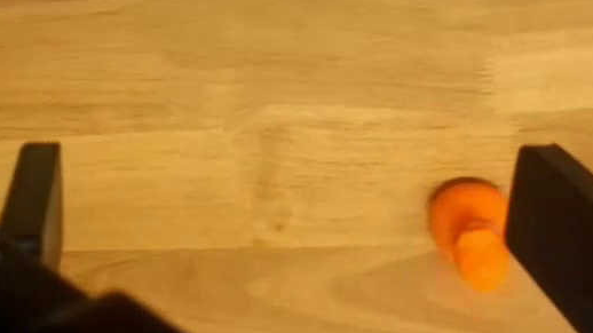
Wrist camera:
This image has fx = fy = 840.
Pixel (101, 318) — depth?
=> 3.7 inches.
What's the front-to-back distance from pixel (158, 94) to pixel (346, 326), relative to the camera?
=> 3.2 inches.
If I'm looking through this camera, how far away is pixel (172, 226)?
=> 18.1 inches.
